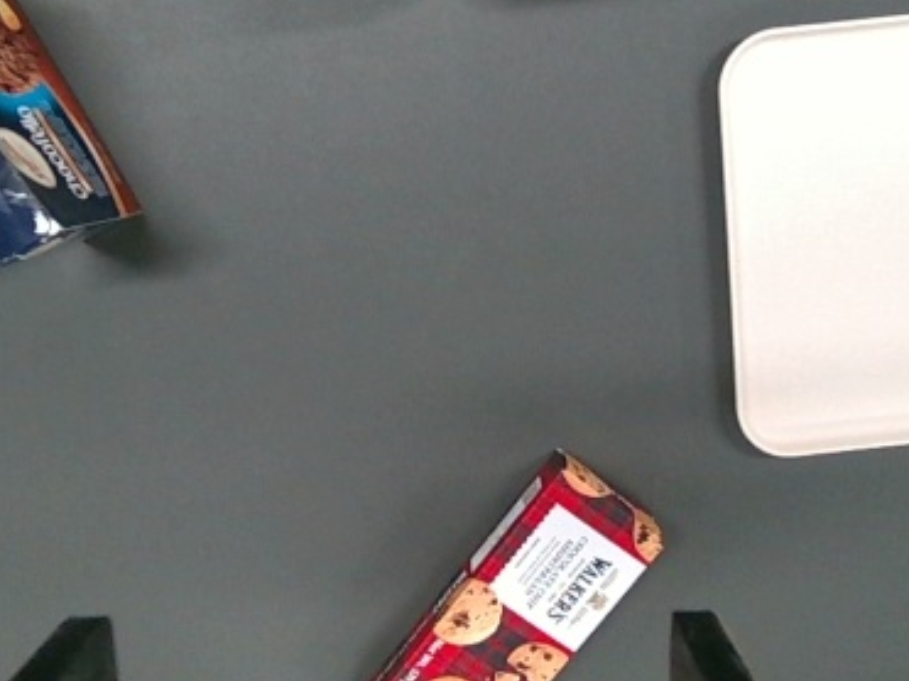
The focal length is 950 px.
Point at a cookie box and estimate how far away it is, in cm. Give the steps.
Position in the image: (572, 545)
Edges: (445, 592), (552, 677)
Span in the image = √((552 - 445)² + (677 - 592)²) = 137 px
Real span ≈ 8.1 cm
Distance = focal length · real span / span in the image = 950 · 8.1 / 137 = 56.2 cm
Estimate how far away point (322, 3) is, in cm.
49.9
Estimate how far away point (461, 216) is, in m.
0.524
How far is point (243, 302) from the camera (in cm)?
53.3
